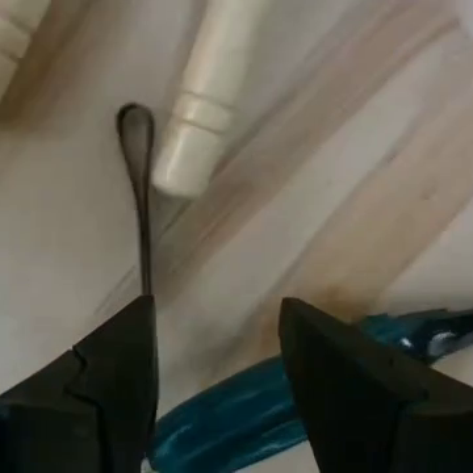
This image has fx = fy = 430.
Does the end effector have to travel left to line up with the shears @ x=440, y=326? Return JSON.
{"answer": false}
To point directly at the shears @ x=440, y=326, which way does the arm need to shift in the wrist camera view, upward or downward? Return JSON.
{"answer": "down"}
0.7 in forward along the gripper axis — would that still leave it short of the shears @ x=440, y=326? Return JSON.
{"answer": true}
